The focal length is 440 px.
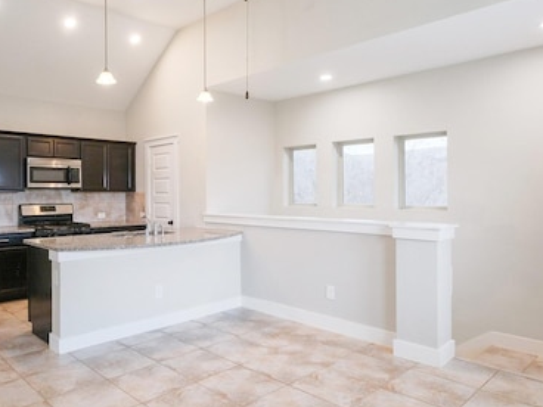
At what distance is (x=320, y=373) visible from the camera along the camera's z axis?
351cm

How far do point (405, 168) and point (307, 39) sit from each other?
2080 mm

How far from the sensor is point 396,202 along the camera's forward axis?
5558 millimetres

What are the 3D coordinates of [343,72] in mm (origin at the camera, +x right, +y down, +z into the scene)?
(767, -1480, 5148)

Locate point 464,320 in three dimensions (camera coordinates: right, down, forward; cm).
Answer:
(201, 126, 514)

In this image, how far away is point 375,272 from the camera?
14.2 feet

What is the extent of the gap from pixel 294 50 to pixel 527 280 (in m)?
3.21

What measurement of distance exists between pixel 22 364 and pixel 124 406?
118cm

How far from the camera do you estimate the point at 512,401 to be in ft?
10.7

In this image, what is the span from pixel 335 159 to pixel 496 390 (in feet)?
11.0

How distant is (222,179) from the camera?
578 cm

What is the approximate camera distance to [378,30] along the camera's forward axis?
13.2 feet

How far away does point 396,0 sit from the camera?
3.92 metres

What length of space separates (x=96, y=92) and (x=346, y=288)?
4602mm

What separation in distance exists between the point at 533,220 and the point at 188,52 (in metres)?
4.34

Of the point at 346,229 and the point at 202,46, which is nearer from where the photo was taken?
the point at 346,229

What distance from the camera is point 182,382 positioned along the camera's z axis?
3.18m

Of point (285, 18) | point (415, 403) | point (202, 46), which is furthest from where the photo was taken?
point (202, 46)

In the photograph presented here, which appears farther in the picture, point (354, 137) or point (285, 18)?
point (354, 137)

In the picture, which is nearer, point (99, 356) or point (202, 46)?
point (99, 356)

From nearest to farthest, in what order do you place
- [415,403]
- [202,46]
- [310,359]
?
[415,403] < [310,359] < [202,46]

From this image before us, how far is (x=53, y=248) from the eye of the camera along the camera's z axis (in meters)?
3.54

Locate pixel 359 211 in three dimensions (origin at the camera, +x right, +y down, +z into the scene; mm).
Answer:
(1069, 102, 5867)
